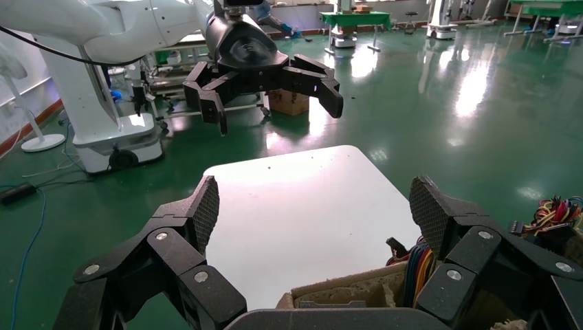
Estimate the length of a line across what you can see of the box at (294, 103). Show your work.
Physical size ≈ 41.8 cm
Endpoints: (269, 98), (309, 107)
Size in the image = √((309 − 269)² + (107 − 98)²) = 41 px
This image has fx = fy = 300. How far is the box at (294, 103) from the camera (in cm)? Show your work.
Distance = focal length × physical size / size in the image = 300 × 41.8 / 41 = 305.9 cm
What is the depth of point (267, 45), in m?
0.34
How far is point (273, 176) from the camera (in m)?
0.93
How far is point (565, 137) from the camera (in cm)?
239.0
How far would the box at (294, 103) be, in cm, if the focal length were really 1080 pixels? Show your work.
Distance = focal length × physical size / size in the image = 1080 × 41.8 / 41 = 1101.1 cm
